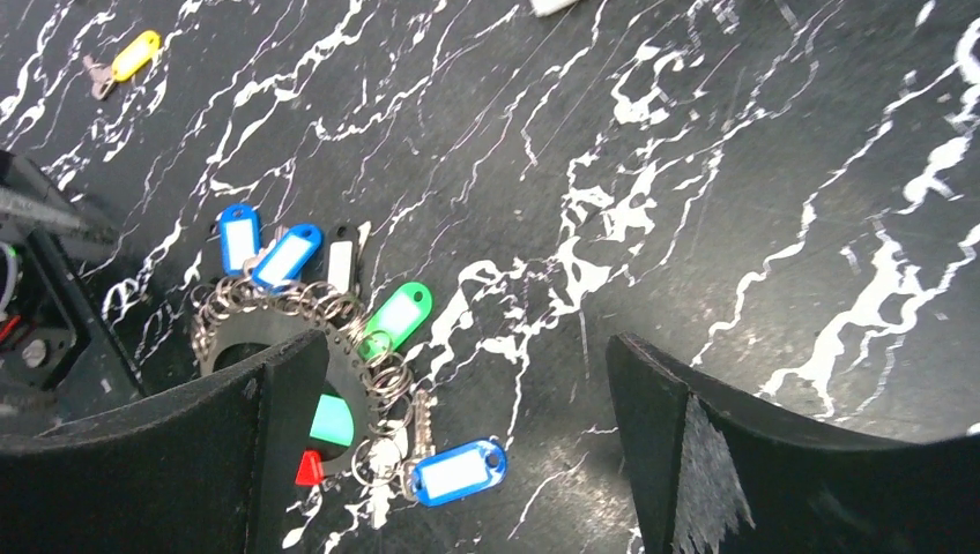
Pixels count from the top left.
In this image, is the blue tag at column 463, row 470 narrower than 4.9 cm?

Yes

